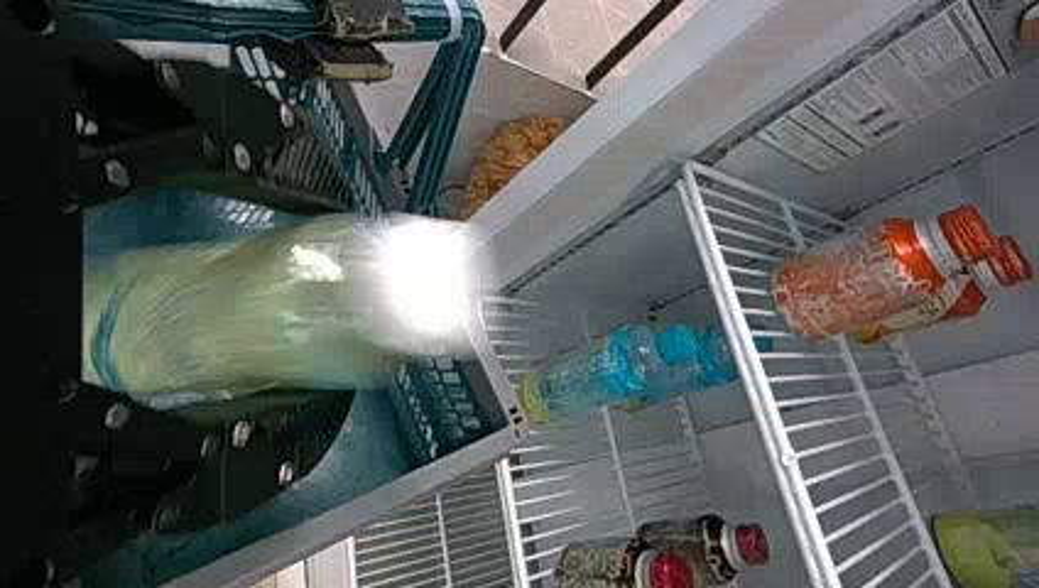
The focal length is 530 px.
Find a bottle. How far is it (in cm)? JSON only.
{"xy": [868, 275], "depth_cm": 35.5}
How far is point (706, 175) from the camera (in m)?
0.429
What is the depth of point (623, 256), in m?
0.587
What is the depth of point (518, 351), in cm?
63.7
